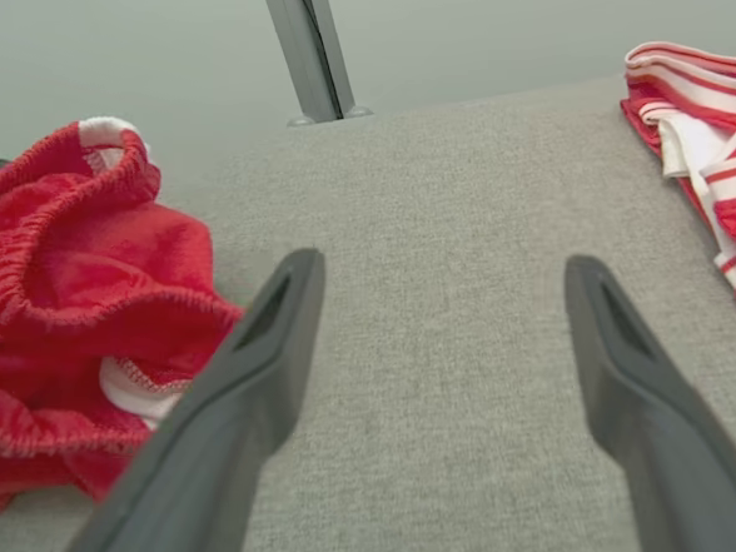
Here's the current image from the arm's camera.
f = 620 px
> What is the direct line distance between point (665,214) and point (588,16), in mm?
461 mm
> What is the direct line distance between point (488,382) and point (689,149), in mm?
146 mm
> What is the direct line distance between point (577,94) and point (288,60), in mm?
403 mm
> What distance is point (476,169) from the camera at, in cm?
32.8 cm
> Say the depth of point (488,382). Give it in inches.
8.5 in
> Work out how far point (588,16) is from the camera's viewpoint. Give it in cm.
63.2 cm
